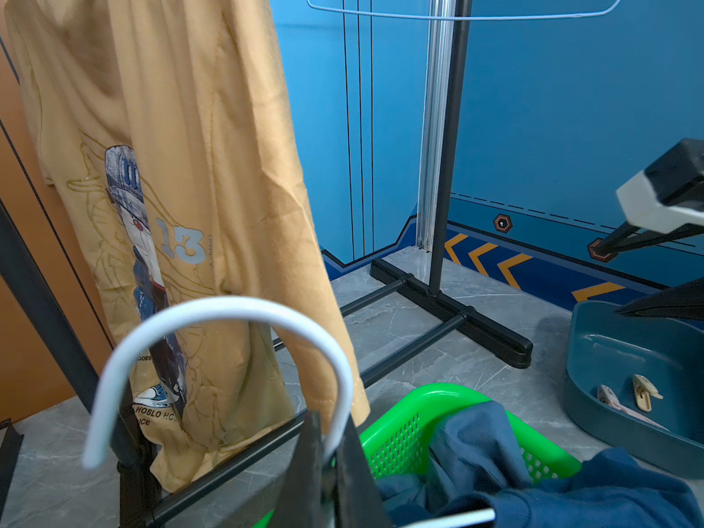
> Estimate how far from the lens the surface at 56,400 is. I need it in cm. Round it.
Approximately 47cm.
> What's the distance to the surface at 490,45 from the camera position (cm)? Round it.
Depth: 67cm.
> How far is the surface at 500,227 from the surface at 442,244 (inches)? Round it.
roughly 11in
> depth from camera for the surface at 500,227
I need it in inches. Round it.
Maybe 31in.
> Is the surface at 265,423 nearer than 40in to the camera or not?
Yes.
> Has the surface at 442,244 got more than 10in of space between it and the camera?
Yes.
